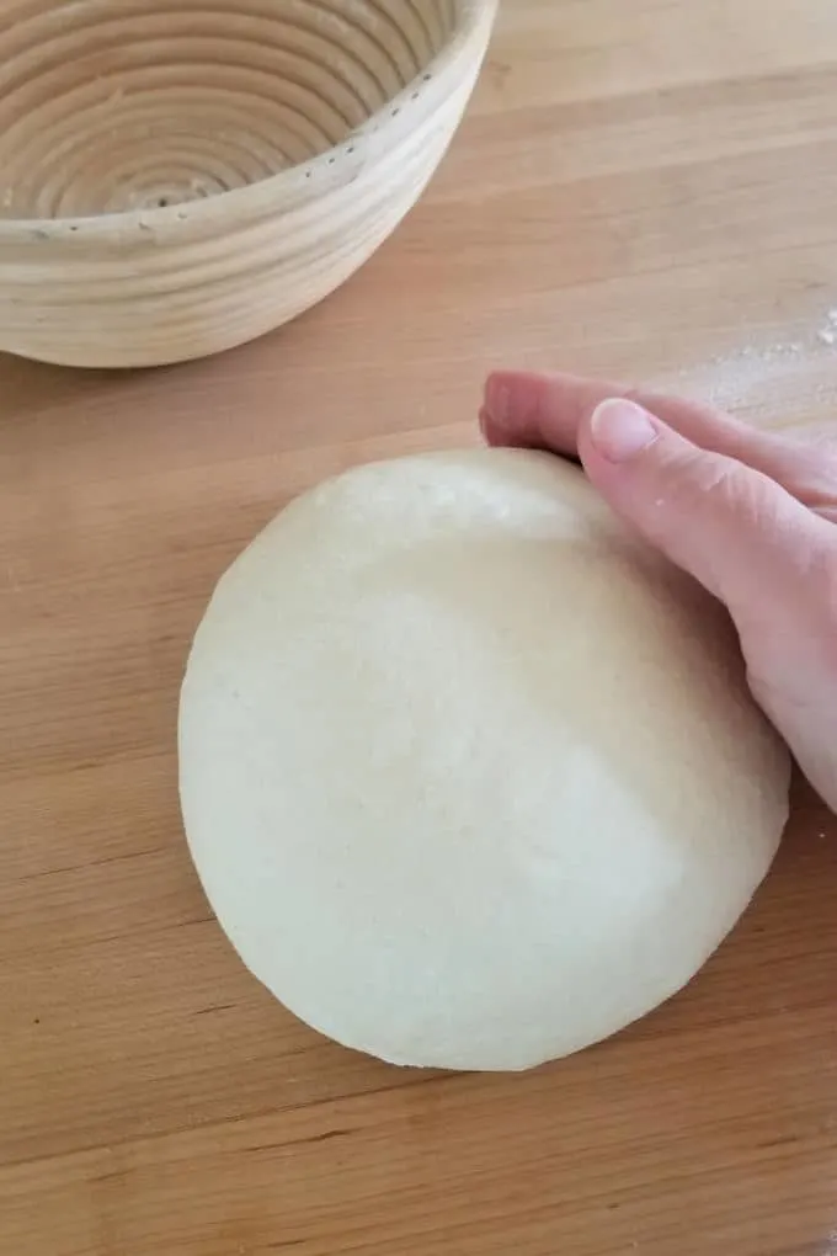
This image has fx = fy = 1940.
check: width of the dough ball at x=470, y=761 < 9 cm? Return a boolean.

false

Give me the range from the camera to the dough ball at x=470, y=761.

Roughly 52.5 cm from the viewpoint.

